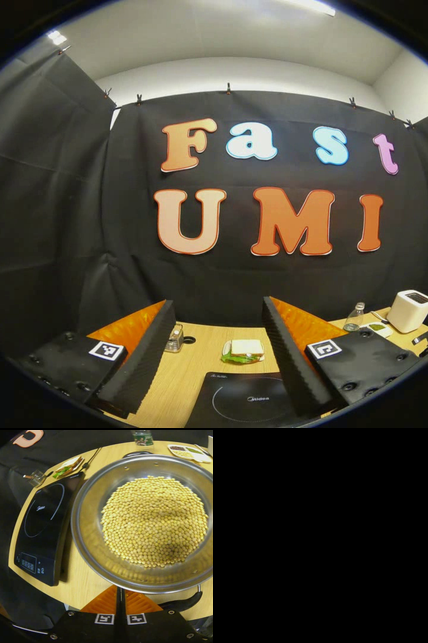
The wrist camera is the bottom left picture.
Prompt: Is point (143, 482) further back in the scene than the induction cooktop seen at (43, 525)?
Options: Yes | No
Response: No

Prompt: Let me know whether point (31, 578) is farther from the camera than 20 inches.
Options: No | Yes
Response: No

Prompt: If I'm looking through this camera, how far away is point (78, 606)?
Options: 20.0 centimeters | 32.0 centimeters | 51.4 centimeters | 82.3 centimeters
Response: 20.0 centimeters

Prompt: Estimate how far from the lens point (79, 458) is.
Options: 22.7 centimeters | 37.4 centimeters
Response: 37.4 centimeters

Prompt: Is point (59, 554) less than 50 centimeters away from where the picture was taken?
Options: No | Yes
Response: Yes

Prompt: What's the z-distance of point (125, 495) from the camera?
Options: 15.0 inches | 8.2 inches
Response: 8.2 inches

